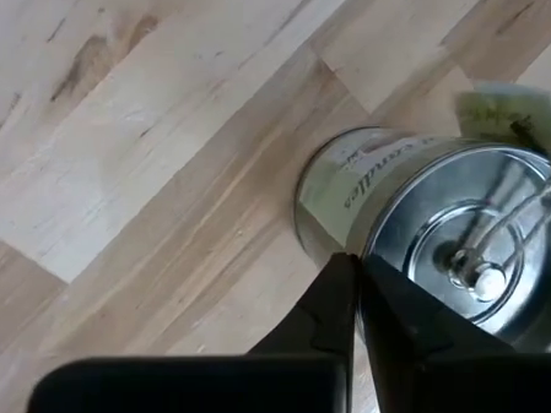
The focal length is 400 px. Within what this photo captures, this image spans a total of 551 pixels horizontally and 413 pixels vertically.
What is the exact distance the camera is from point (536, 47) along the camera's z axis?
0.590ft

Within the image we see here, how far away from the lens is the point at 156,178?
0.173m

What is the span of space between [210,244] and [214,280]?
1.8 centimetres

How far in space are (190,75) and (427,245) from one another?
0.115 meters

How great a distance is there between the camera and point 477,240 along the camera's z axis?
0.350 feet

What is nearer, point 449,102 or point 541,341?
point 541,341

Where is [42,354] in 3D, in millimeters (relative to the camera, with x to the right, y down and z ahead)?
(-102, 66, 188)

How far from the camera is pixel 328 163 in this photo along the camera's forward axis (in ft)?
0.517

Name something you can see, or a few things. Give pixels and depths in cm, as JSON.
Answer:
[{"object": "silvery tin holder", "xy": [452, 227], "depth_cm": 10.6}]

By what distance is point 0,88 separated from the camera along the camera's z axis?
158 millimetres

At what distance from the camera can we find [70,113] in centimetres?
16.3

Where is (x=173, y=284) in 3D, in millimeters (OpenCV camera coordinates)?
(-46, 36, 187)

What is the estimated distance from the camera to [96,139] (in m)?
0.166

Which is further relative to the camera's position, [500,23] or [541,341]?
[500,23]

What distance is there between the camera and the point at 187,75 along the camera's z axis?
16.4 cm

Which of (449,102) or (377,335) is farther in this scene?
(449,102)

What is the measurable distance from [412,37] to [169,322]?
172mm

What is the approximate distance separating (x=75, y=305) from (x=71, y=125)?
7.8 cm
